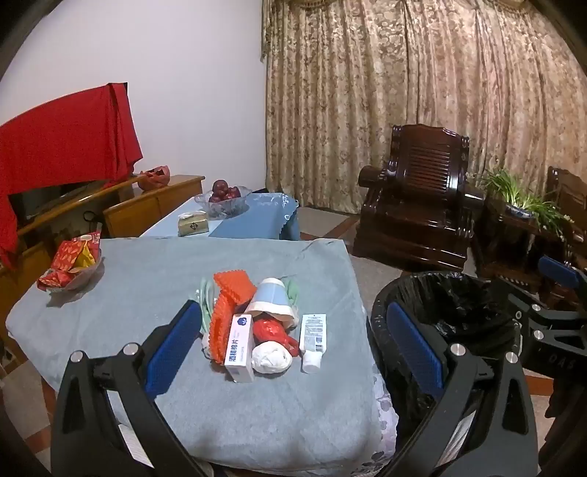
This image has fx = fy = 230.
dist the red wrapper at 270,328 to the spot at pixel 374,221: 1.26 meters
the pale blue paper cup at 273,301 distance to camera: 0.37 meters
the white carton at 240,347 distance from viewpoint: 0.30 meters
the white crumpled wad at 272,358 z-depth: 0.30 meters
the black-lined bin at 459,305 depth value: 0.45 meters
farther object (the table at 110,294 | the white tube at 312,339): the table
